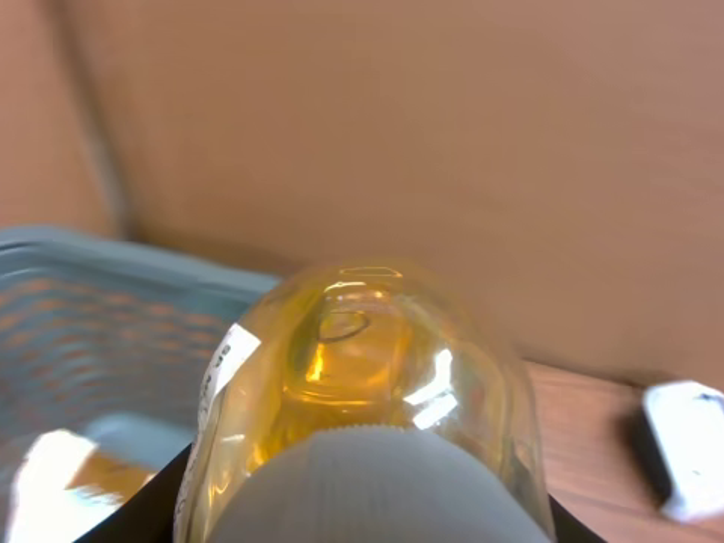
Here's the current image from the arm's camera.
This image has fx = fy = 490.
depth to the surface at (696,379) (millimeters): 634
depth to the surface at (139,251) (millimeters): 379
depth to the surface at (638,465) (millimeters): 591
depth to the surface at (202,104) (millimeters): 522
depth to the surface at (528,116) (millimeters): 442
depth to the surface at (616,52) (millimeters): 386
